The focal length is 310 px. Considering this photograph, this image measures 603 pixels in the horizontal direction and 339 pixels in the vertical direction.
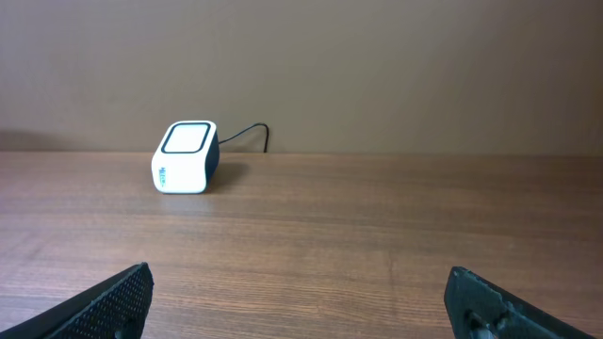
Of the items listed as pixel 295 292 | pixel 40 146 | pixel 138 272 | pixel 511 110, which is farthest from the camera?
pixel 40 146

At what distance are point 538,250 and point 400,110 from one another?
314 mm

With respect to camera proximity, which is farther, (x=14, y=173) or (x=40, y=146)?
(x=40, y=146)

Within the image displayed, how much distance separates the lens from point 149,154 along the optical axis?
65.3 centimetres

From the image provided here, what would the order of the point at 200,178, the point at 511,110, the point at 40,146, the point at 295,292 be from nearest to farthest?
the point at 295,292 → the point at 200,178 → the point at 511,110 → the point at 40,146

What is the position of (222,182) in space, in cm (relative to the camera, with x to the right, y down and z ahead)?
(-13.2, 2.3, 53.3)

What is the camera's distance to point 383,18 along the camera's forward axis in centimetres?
51.0

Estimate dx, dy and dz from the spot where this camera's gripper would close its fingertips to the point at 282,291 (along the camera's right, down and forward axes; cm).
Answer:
(-1.7, 9.3, 22.3)

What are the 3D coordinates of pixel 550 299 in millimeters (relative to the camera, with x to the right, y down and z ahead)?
(247, 128, 296)

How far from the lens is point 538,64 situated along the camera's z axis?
516 millimetres

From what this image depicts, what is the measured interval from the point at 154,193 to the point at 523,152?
686 mm

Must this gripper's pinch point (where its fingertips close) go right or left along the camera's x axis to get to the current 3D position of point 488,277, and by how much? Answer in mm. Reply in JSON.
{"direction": "right", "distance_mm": 203}

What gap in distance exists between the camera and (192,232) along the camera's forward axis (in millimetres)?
410

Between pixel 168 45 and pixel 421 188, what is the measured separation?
0.520 m

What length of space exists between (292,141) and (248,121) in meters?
0.098

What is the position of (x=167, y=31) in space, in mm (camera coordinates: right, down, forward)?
(-241, -253, 558)

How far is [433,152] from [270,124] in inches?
12.99

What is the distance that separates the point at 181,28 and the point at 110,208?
33.7 centimetres

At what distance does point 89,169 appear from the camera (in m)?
0.601

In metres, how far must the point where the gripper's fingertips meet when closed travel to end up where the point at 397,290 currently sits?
0.258

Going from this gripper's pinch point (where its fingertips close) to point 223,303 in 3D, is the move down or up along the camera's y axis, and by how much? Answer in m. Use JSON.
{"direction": "down", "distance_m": 0.101}

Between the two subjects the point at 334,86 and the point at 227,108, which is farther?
the point at 227,108

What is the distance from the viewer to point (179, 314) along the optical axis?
29.7 centimetres

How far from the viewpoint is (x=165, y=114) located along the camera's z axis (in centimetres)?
63.2

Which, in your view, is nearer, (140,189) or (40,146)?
(140,189)

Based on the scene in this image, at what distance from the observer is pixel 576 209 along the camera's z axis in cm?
42.6

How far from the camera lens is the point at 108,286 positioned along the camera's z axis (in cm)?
7.5
